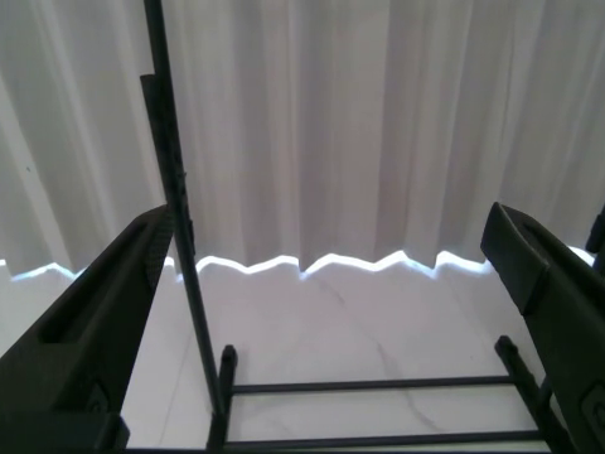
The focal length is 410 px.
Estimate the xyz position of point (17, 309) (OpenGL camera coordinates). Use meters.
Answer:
(-0.847, -0.245, -1.196)

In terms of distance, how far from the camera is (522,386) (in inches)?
38.10

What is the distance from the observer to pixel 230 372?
99.4cm

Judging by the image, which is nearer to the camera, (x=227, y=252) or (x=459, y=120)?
(x=459, y=120)

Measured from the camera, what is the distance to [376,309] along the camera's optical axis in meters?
1.212

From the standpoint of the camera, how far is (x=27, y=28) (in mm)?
996

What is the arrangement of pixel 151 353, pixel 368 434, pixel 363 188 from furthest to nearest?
pixel 363 188 → pixel 151 353 → pixel 368 434

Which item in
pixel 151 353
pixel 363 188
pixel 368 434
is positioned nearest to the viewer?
pixel 368 434

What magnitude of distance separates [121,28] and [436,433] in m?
1.199

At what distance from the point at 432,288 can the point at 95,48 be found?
1166mm

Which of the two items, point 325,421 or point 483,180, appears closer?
point 325,421

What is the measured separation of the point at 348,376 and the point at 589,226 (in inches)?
38.03

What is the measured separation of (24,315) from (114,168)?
19.84 inches

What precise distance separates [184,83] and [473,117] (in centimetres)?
80.0

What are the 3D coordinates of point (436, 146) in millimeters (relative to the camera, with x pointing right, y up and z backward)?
(390, 232, -1193)

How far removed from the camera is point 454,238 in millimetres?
1366

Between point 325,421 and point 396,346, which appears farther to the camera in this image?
point 396,346

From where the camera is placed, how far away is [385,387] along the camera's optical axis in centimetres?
98.0

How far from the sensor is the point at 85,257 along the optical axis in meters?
1.336

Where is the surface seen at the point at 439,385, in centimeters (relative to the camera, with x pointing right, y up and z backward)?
(33.0, -38.1, -98.6)

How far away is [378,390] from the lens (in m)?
0.976

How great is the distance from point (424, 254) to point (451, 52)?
620 mm

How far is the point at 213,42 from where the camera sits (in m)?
1.033
